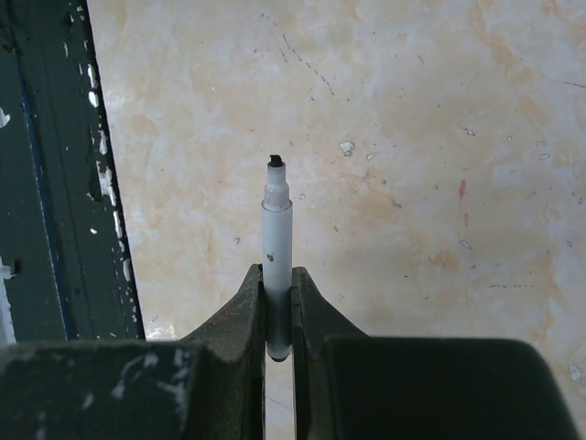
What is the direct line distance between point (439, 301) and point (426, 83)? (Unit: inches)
4.8
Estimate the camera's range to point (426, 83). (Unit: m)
0.196
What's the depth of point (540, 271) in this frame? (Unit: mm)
187
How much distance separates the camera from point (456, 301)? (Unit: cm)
20.0
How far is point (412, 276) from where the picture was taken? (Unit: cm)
20.6
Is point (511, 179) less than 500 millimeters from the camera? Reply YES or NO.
YES
